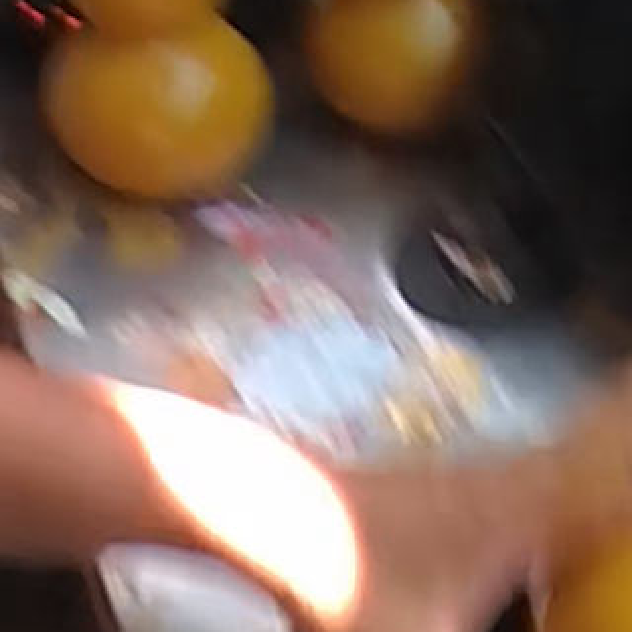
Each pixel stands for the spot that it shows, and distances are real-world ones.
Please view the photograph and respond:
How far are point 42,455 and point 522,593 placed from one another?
0.147 meters

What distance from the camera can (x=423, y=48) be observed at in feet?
1.804

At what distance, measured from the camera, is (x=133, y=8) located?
519 millimetres

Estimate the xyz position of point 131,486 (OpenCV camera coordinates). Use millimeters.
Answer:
(-53, 49, 326)

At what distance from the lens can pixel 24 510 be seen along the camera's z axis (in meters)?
0.346

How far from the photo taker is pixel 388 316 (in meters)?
0.509

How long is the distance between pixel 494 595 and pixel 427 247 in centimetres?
26.4

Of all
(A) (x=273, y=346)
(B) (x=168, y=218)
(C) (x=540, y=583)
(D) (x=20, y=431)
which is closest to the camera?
(C) (x=540, y=583)

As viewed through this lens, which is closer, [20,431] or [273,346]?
[20,431]

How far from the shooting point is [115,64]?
508 mm

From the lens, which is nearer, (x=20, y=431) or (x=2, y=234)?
(x=20, y=431)

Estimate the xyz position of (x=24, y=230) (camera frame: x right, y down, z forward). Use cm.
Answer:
(-13.5, -4.0, 53.2)

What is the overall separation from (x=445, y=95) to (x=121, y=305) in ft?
0.632

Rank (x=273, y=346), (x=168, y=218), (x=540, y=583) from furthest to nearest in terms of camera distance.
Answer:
(x=168, y=218), (x=273, y=346), (x=540, y=583)

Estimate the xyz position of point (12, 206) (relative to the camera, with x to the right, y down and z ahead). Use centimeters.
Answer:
(-14.6, -5.3, 55.4)

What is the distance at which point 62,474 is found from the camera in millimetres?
334

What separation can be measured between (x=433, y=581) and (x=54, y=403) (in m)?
0.129

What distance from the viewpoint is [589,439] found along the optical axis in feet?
0.939

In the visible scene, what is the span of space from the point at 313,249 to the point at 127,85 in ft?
0.366

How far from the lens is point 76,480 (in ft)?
1.092

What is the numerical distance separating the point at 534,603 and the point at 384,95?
357 mm

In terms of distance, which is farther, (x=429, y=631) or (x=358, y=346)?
(x=358, y=346)

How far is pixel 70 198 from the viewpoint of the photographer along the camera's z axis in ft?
1.830
